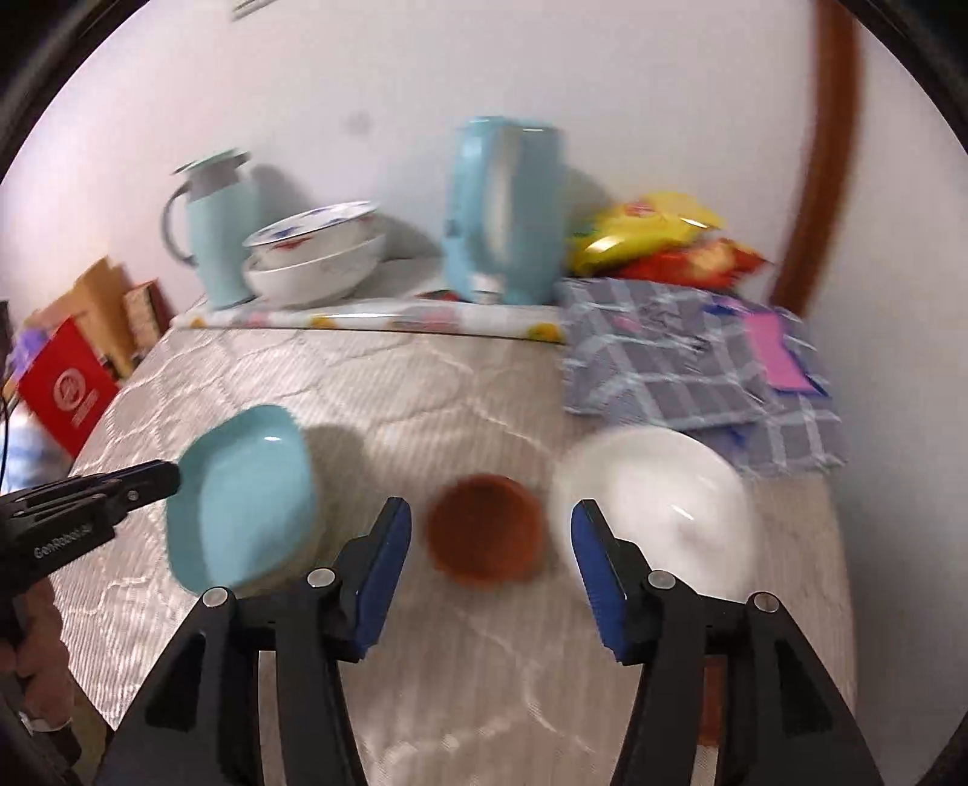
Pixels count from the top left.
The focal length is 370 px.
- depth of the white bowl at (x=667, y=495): 21.8 cm
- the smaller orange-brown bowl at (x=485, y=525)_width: 7.0 cm
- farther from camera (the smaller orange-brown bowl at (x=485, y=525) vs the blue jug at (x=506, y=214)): the blue jug
